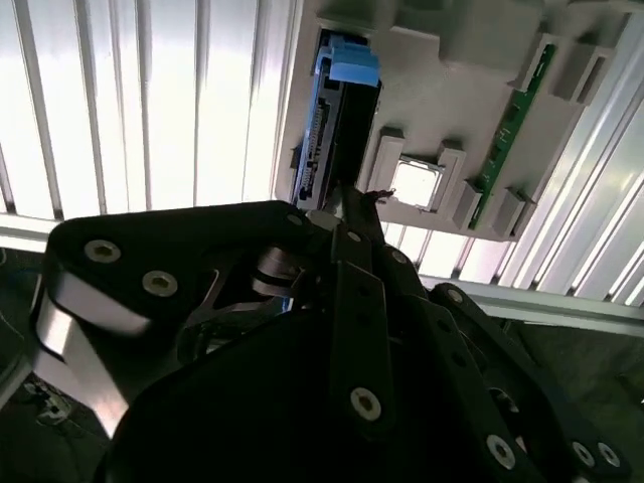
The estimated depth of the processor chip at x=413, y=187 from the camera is 310 millimeters.
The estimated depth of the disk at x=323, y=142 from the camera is 152 millimeters.
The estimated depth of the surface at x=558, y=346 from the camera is 1494 millimeters.
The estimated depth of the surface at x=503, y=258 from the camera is 364 millimeters.
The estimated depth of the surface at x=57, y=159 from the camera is 317 millimeters.
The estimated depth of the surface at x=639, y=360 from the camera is 1563 millimeters.
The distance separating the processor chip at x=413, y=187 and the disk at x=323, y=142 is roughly 174 millimeters.
